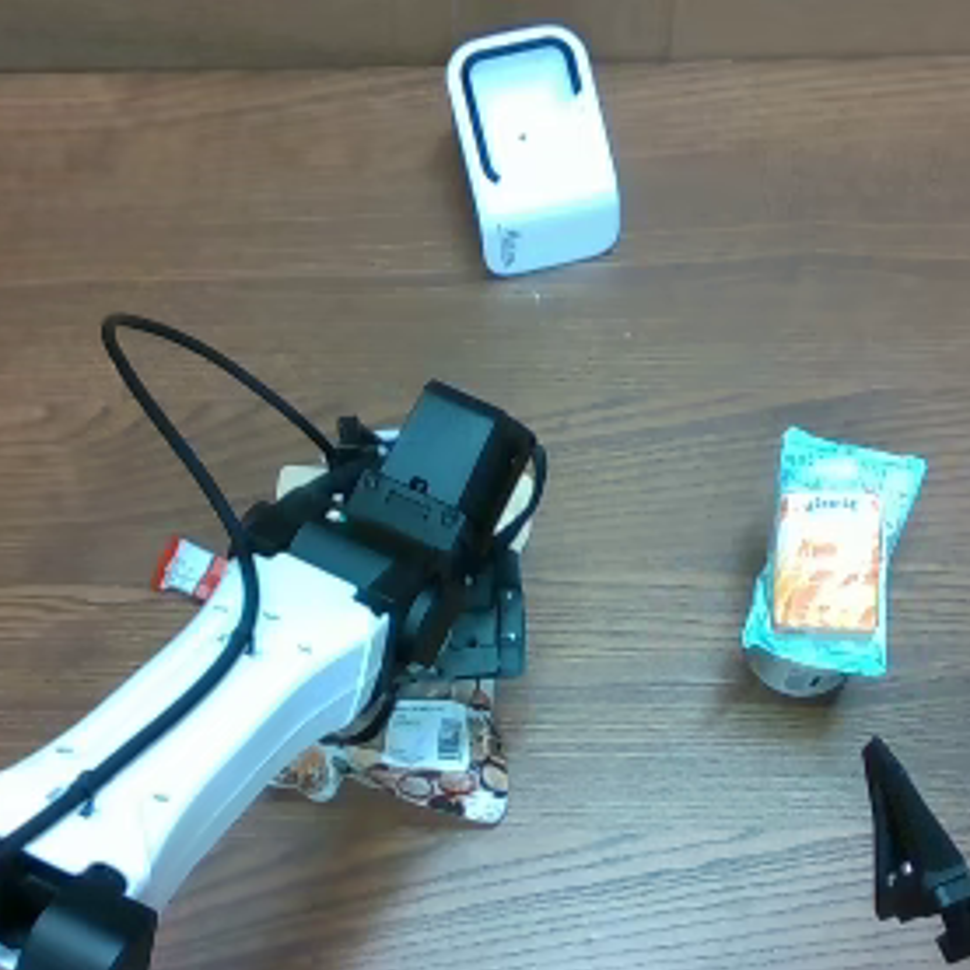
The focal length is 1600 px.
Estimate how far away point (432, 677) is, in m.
0.794
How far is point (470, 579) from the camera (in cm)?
79.7
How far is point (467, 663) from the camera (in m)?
0.795
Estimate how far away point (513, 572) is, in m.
0.825
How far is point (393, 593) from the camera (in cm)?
59.3
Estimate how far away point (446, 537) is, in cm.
67.0
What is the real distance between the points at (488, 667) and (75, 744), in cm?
32.4
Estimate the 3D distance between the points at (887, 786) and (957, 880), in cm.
6.0
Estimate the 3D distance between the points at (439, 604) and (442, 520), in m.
0.057
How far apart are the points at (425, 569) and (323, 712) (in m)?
0.071
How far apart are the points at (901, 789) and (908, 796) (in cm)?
0.5
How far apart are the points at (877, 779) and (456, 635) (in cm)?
21.5
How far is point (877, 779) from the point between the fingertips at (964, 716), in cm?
5.4
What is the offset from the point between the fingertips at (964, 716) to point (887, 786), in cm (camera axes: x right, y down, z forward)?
-4.2, 3.0, -2.6
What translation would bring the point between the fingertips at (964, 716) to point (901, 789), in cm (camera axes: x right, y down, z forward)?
-3.8, 3.0, -3.7
